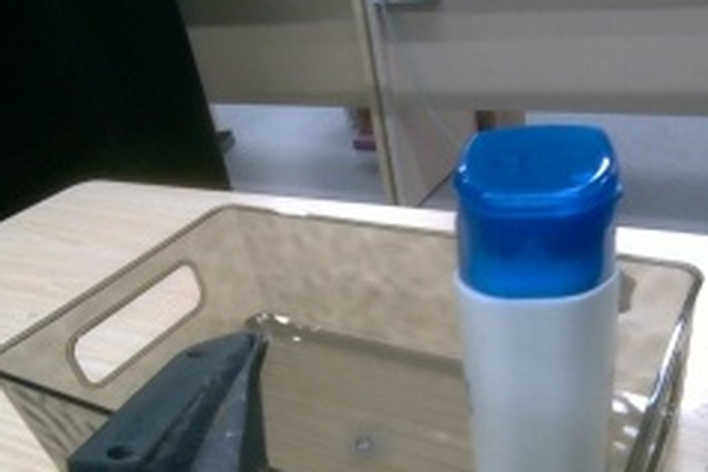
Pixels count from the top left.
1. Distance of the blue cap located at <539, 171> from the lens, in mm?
About 121 millimetres
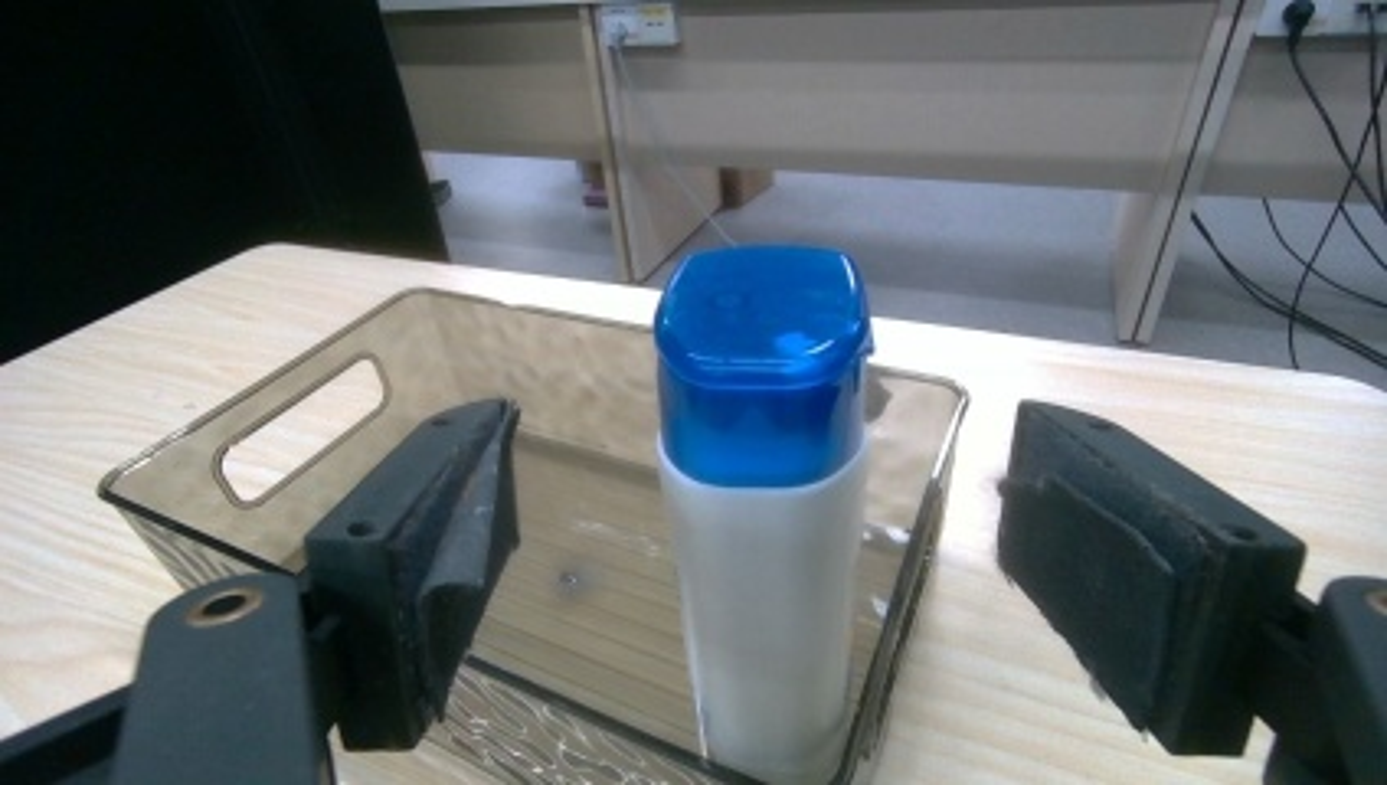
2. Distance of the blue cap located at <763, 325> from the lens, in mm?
About 100 millimetres
